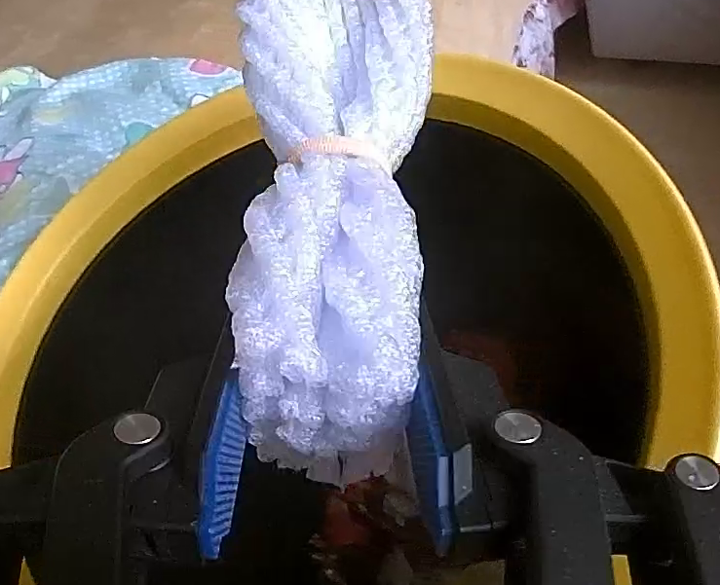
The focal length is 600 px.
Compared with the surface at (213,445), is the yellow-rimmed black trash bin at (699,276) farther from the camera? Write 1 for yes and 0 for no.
1
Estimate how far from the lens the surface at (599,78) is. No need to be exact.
81 cm
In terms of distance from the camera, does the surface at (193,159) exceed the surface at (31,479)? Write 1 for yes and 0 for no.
1
